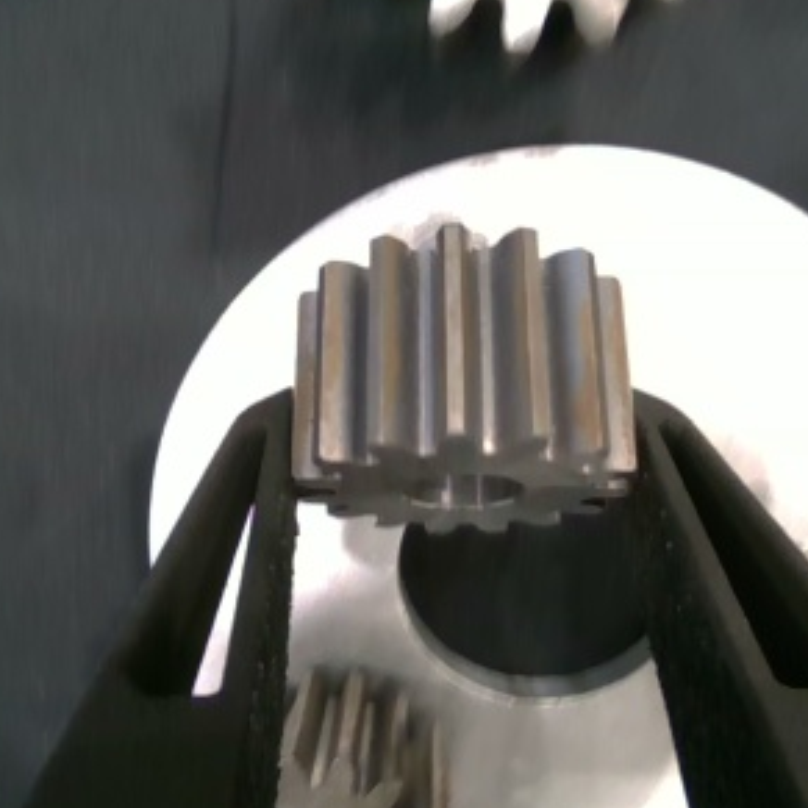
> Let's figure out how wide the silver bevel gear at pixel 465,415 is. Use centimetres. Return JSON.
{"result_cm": 3.9}
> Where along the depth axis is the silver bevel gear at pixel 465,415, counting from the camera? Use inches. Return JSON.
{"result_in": 3.9}
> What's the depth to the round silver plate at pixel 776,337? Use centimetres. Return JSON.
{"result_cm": 13.4}
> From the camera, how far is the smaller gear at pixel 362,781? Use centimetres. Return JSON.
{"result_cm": 14.8}
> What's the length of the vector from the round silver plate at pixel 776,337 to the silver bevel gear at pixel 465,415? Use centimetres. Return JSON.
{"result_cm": 6.3}
